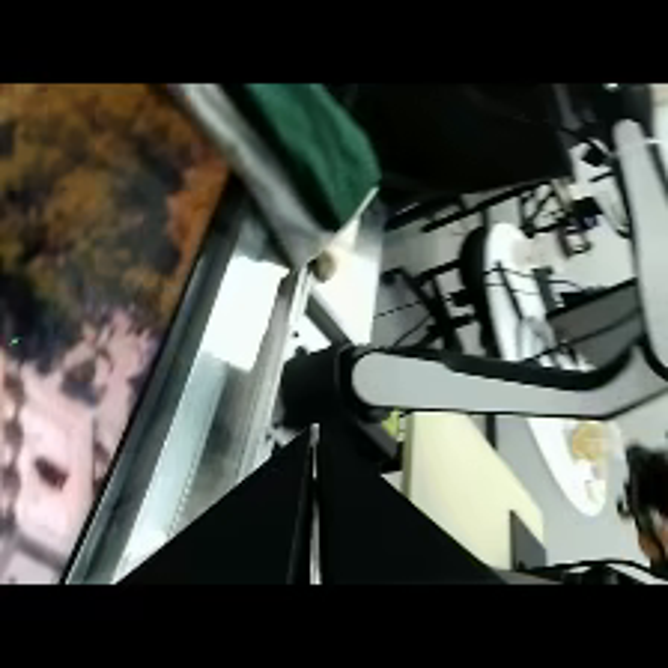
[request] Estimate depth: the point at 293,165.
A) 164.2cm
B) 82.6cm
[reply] B
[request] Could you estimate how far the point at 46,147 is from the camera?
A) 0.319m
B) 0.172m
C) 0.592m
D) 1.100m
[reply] C
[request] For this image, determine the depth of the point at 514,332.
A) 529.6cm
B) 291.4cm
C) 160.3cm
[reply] C
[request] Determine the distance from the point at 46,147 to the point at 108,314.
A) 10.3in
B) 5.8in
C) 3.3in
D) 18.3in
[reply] B
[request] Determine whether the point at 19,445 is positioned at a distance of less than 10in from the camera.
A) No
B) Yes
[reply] A
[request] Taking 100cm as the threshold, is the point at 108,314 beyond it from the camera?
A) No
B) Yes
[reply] A
